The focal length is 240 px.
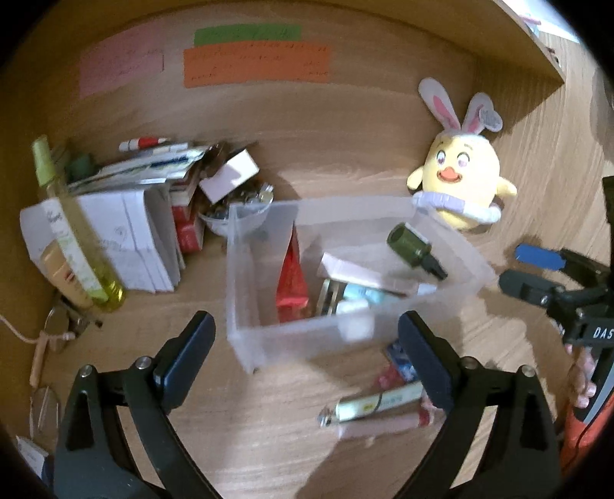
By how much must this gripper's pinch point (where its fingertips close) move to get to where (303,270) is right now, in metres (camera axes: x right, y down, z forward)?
(-0.003, -0.007, 0.155)

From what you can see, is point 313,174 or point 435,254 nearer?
point 435,254

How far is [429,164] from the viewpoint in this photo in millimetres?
369

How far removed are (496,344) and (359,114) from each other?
38.7 cm

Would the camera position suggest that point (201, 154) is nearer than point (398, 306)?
No

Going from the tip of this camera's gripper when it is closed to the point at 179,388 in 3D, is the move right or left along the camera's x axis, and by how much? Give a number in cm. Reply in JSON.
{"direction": "left", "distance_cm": 4.5}

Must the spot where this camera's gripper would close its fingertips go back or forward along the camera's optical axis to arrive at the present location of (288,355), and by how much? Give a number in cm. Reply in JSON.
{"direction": "forward", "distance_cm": 4.9}

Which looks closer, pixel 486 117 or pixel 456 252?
pixel 456 252

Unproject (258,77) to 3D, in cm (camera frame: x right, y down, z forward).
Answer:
(-6.6, -23.6, 25.9)

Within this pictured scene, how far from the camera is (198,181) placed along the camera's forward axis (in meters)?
0.26

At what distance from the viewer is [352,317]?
0.15 m

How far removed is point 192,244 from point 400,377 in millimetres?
278

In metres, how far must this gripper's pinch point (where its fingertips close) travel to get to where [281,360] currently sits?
0.09

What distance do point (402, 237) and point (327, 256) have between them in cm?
10.2

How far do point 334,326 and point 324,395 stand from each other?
0.08m

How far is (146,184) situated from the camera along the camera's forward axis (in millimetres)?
180

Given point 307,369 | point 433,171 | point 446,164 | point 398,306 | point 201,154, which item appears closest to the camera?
point 398,306

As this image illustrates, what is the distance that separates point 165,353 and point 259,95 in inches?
12.89

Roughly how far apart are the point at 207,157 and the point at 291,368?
0.828ft

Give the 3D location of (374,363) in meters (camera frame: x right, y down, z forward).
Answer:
(0.065, 0.110, 0.199)

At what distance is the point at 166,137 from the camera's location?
27.0 centimetres

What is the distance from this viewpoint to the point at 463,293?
0.624 ft

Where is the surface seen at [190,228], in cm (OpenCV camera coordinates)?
(-14.1, -2.3, 26.4)

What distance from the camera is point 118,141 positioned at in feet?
0.79

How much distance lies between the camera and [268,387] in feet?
0.58

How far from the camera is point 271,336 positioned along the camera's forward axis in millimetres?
143

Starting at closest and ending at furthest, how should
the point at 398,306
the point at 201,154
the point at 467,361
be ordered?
the point at 467,361, the point at 398,306, the point at 201,154
